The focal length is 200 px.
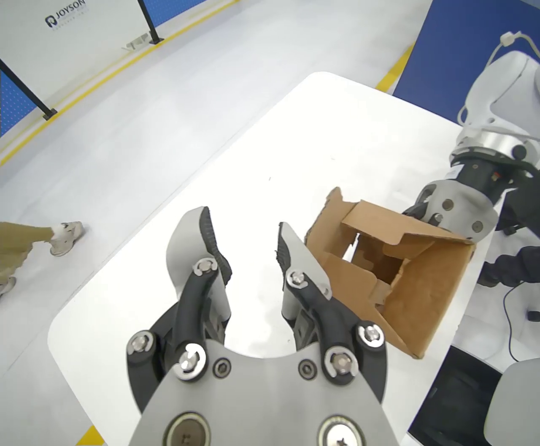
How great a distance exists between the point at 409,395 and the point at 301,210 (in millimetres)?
359

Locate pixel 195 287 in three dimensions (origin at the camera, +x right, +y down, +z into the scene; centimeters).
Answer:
(-2.7, 2.5, 8.2)

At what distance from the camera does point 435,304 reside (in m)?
0.123

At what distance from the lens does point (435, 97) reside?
1085 millimetres

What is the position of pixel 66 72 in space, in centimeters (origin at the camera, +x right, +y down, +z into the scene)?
(-191.4, -150.6, 176.1)

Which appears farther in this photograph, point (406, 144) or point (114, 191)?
point (114, 191)

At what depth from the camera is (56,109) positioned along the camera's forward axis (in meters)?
1.838

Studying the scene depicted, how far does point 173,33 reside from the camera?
7.330 ft

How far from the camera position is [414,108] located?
0.516 metres

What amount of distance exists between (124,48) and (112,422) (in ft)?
10.082

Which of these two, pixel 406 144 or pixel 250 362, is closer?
pixel 250 362

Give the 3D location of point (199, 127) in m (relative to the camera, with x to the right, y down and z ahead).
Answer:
(-0.485, -0.774, 1.546)

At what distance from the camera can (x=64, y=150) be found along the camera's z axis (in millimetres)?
1575

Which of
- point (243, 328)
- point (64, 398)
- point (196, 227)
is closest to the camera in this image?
point (196, 227)

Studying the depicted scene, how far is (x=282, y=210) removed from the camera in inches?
17.06

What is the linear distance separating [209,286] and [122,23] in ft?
10.034

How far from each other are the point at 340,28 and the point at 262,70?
1.093 meters

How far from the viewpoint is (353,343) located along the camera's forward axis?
0.070 m

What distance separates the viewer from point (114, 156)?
149.8 cm

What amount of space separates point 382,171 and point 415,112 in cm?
23.1

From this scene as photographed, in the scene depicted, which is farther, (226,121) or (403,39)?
(403,39)

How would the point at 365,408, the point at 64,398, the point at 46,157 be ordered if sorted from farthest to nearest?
the point at 46,157
the point at 64,398
the point at 365,408

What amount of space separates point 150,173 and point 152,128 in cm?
46.4
